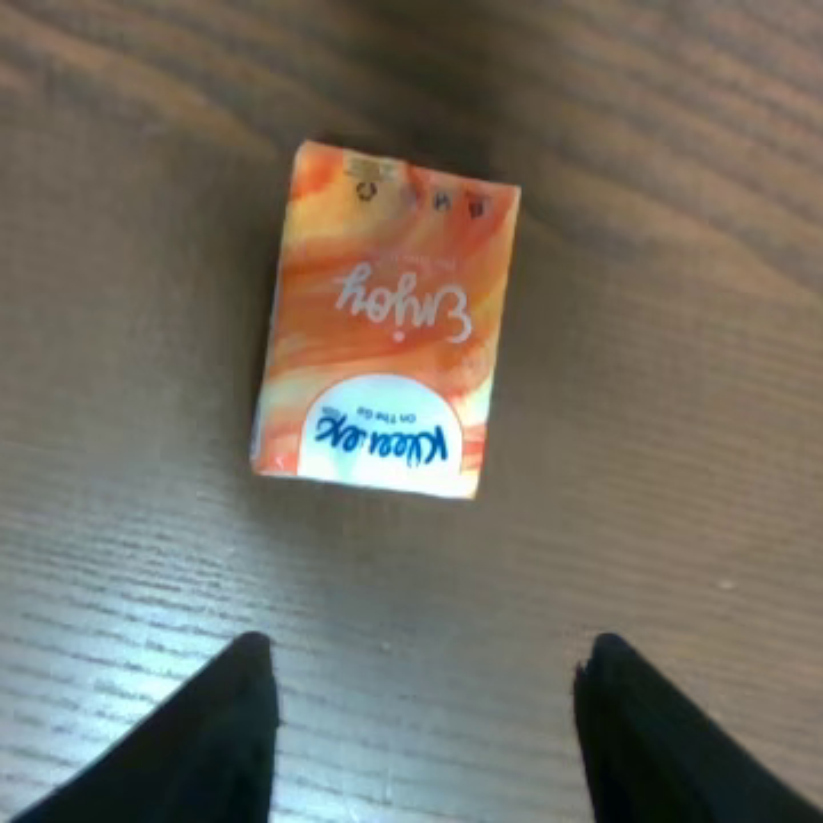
<question>What size is the orange packet along its longest edge in inches?</question>
<answer>close to 2.9 inches</answer>
<question>Test: the orange packet width greater than 1 inch? Reply YES or NO.</question>
<answer>YES</answer>
<question>depth of the orange packet
I need it in inches.</question>
<answer>The camera is 6.6 inches from the orange packet.</answer>
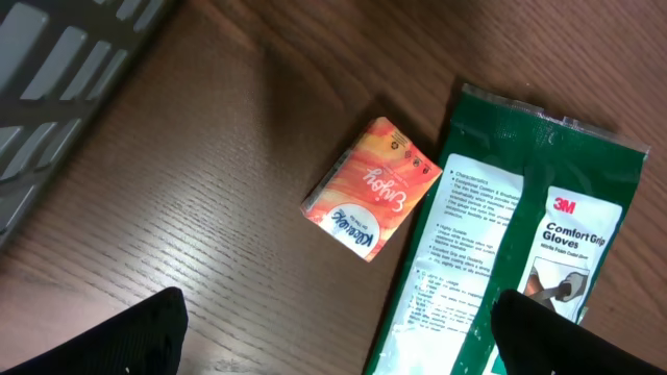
<question>Test: the small orange tissue pack located at x=383, y=175 width greater than 2 inches? Reply YES or NO.</question>
<answer>YES</answer>
<question>depth of the small orange tissue pack located at x=383, y=175
I need it in inches.</question>
<answer>The camera is 7.9 inches from the small orange tissue pack located at x=383, y=175.</answer>
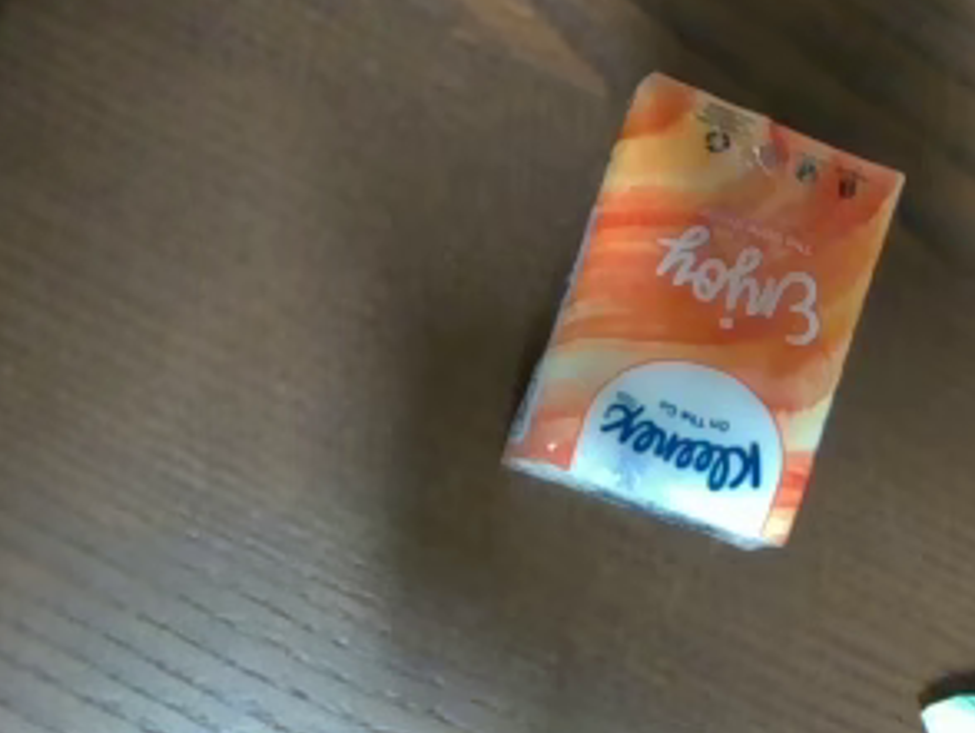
<question>Test: the orange tissue pack width greater than 1 inch? Reply YES or NO.</question>
<answer>YES</answer>
<question>depth of the orange tissue pack
I need it in inches.</question>
<answer>The camera is 7.5 inches from the orange tissue pack.</answer>
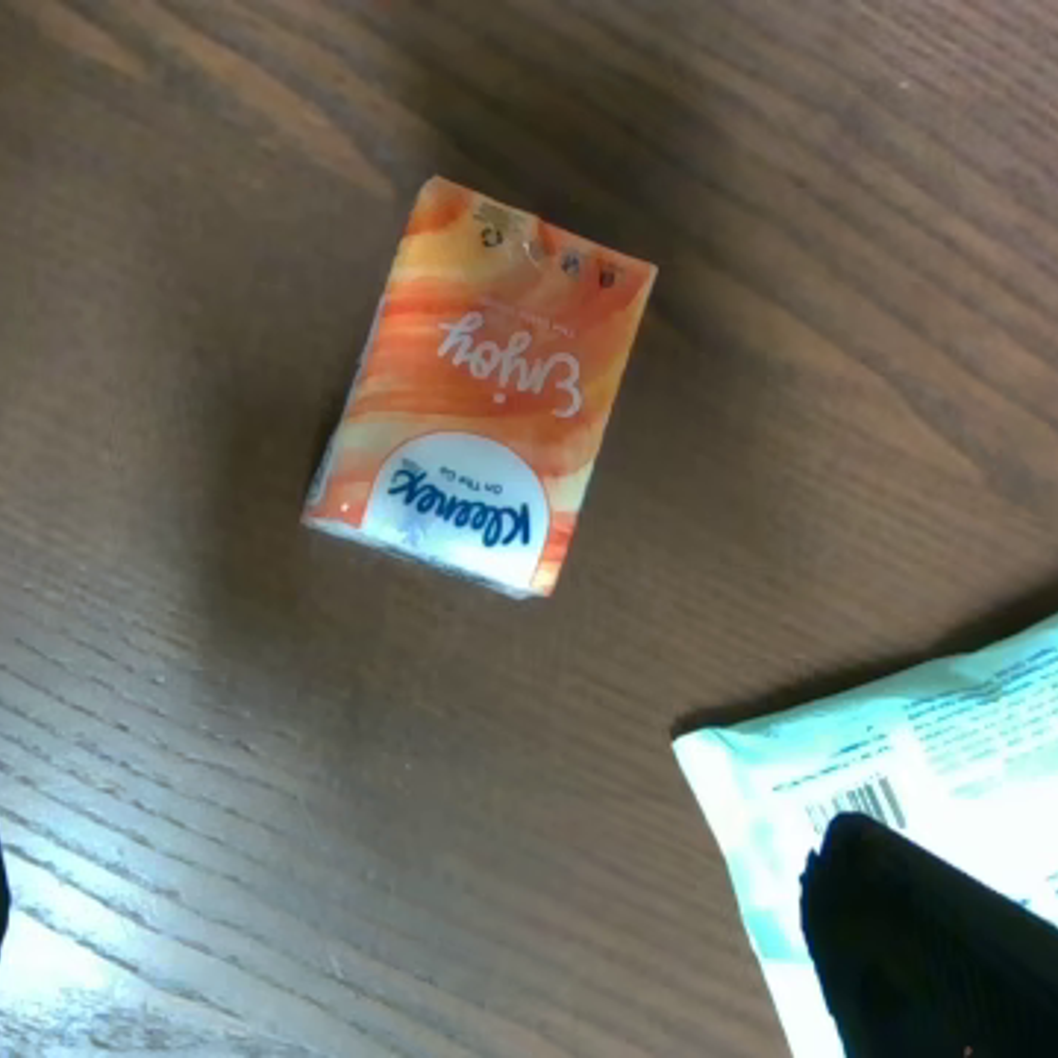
<question>depth of the orange tissue pack
I need it in inches.</question>
<answer>The camera is 7.5 inches from the orange tissue pack.</answer>
